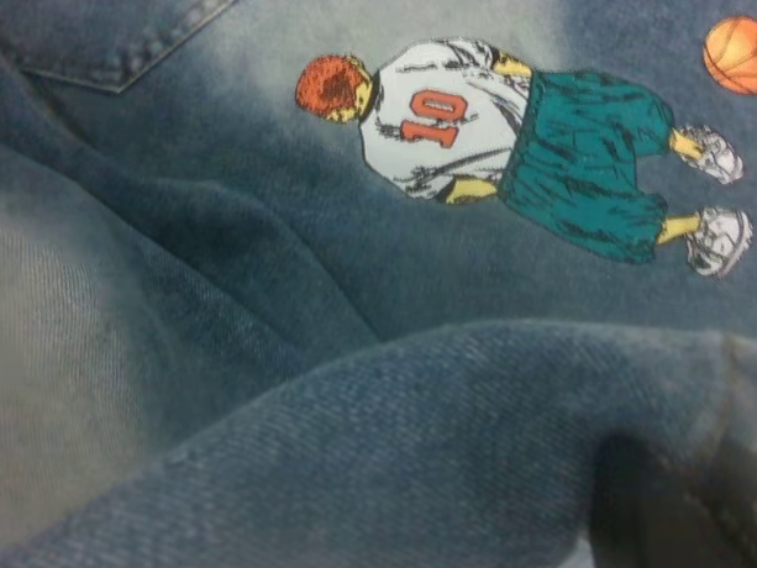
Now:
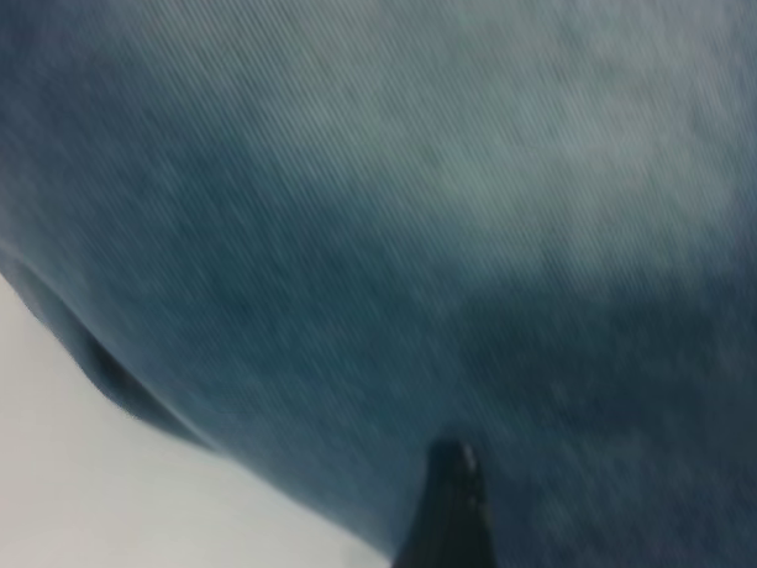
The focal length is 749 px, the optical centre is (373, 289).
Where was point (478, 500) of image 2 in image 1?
on the gripper
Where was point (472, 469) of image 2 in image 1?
on the gripper
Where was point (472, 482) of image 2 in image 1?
on the gripper
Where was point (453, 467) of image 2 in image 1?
on the gripper
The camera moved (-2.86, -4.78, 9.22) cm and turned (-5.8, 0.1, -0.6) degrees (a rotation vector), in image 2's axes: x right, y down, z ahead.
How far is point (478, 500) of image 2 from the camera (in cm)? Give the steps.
Same point in image 1: it moves with the camera, so can't triangulate
Depth by eye ≈ 10.2 cm
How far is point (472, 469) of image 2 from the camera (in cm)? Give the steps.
Same point in image 1: it moves with the camera, so can't triangulate
Depth by eye ≈ 11.1 cm
